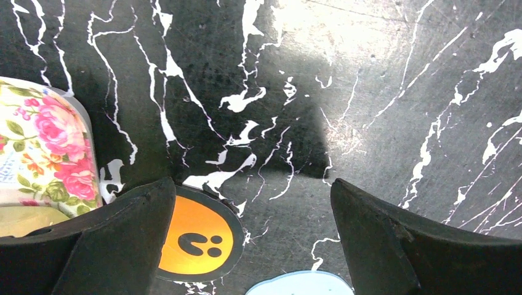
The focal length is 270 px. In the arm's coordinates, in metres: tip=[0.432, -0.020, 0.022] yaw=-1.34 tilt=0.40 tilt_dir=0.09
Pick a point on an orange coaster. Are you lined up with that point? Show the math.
Orange coaster: pixel (202, 251)
Spot straight below the gripper: (251, 176)
Gap right in the image ≈ -0.034 m
Gap up in the image ≈ -0.061 m
Image right, in the arm's axes = (cos(yaw), sin(yaw)) = (cos(-1.34), sin(-1.34)) = (0.229, -0.973)
Image up, in the arm's axes = (-sin(yaw), cos(yaw)) = (0.973, 0.229)
Move = gap right × image right + gap up × image up = -0.034 × (0.229, -0.973) + (-0.061) × (0.973, 0.229) = (-0.067, 0.019) m
Goal = tip + move = (0.432, -0.020) + (-0.067, 0.019) = (0.365, -0.001) m
Distance to move = √((-0.067)² + 0.019²) = 0.070 m
Lined up (within 0.02 m)? 0.070 ≥ 0.02, so no
